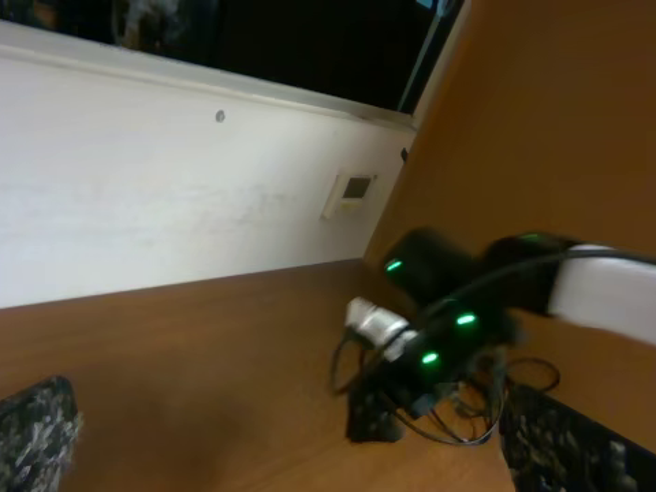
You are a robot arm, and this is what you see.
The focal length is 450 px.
<question>hey which is further back, the spot at pixel column 73, row 219 or the spot at pixel column 573, row 216
Use a full sentence.</question>
<answer>Looking at the spot at pixel column 73, row 219 and the spot at pixel column 573, row 216, the one further back is the spot at pixel column 573, row 216.</answer>
<question>Is it the spot at pixel column 305, row 466 or the spot at pixel column 552, row 142 that's closer to the camera? Use a full sentence.</question>
<answer>Of the spot at pixel column 305, row 466 and the spot at pixel column 552, row 142, the camera is closer to the spot at pixel column 305, row 466.</answer>
<question>Guess how far the spot at pixel column 371, row 369 is from the lens. Use a full sentence.</question>
<answer>Relative to the camera, the spot at pixel column 371, row 369 sits at a depth of 45.4 centimetres.</answer>
